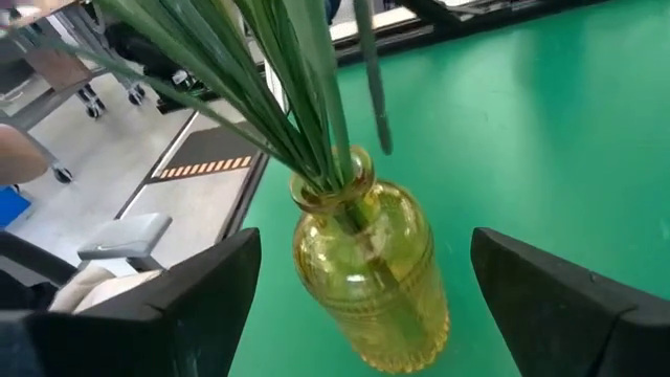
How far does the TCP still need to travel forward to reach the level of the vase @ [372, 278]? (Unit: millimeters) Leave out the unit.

17

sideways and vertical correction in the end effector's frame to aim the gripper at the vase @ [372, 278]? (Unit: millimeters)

right by 5, down by 25

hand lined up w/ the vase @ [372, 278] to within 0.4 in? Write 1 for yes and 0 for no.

0

